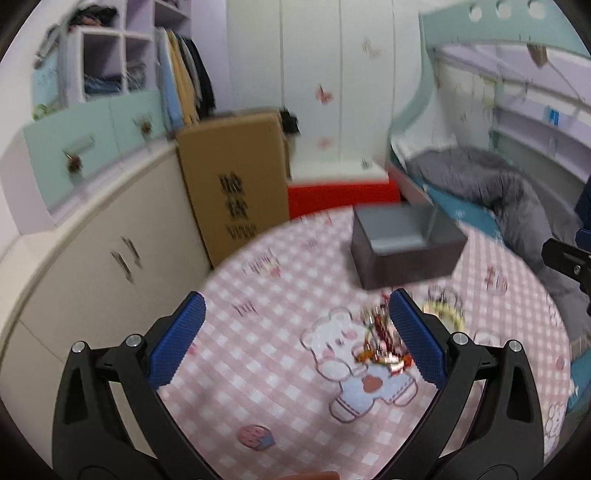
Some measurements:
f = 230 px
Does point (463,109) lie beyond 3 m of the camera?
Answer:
no
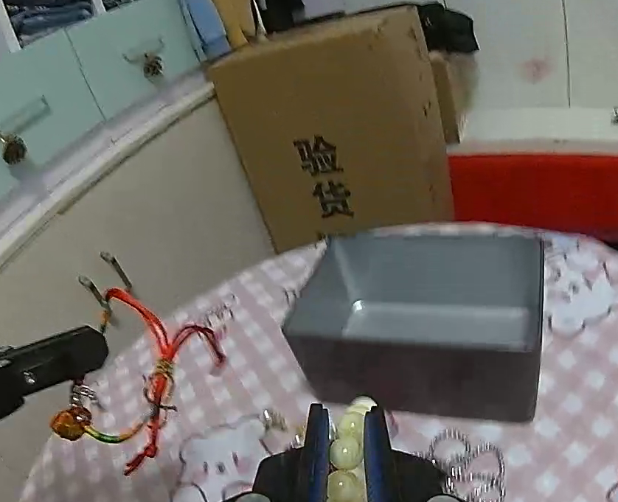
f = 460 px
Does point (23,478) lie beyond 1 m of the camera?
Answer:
no
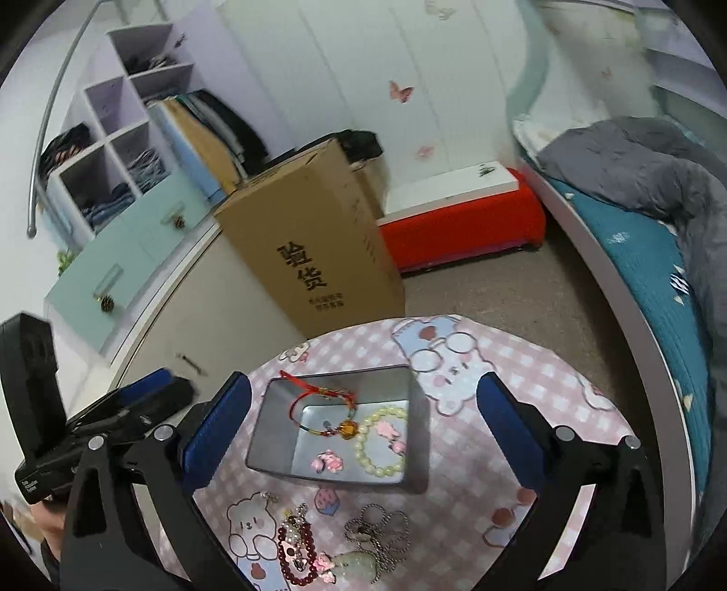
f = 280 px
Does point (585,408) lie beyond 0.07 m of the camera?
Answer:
yes
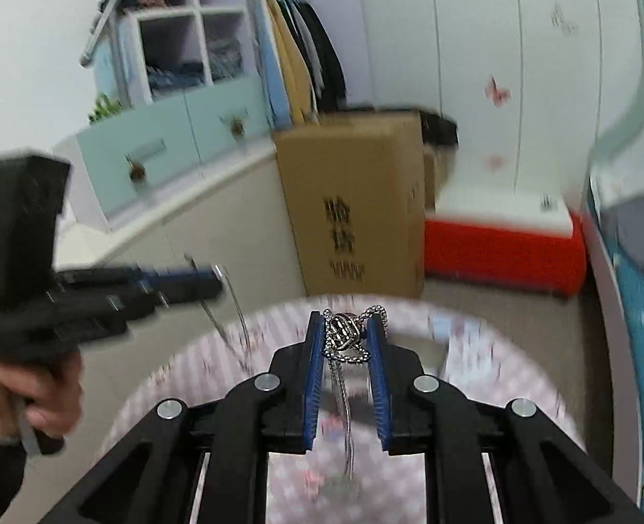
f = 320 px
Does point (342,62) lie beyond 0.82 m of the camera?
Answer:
yes
